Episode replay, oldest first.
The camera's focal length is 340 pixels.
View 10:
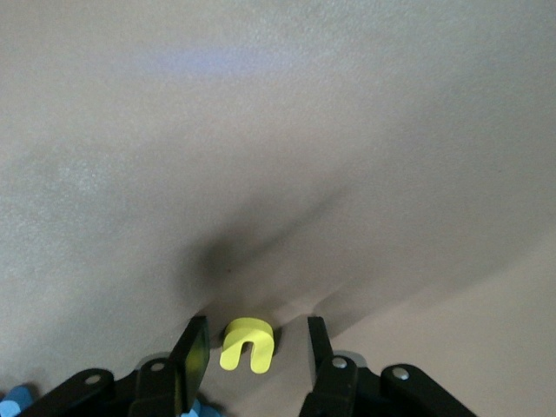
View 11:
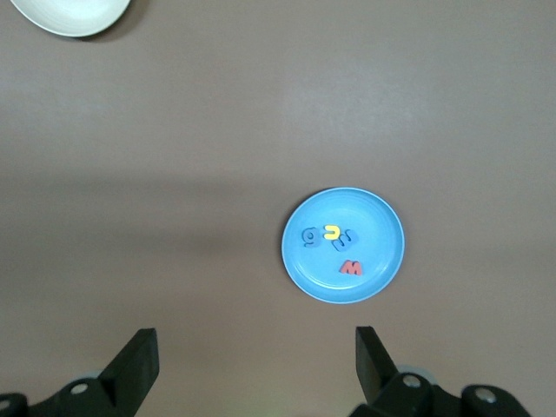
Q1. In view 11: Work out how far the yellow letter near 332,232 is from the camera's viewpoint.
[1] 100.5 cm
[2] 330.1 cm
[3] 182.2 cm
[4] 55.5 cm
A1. 4

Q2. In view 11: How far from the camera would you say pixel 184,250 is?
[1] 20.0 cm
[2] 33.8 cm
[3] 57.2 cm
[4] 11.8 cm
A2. 3

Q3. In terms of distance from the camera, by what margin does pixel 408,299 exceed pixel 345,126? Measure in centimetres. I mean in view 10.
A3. 2.8 cm

